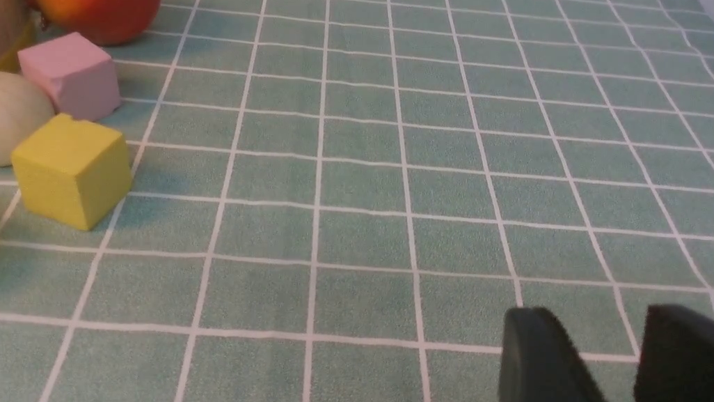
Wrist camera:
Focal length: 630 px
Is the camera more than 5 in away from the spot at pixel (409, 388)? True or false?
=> true
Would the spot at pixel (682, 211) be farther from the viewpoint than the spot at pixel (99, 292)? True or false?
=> true
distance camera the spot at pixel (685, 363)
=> It's about 4.1 in away.
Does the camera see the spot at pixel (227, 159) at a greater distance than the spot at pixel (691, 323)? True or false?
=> true
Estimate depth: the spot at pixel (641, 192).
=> It's 14.9 in away.
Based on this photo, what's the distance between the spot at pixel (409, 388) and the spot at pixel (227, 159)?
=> Around 6.7 in.
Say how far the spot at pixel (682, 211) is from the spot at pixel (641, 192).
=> ~0.9 in
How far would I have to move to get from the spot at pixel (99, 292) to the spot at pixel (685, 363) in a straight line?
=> approx 9.8 in
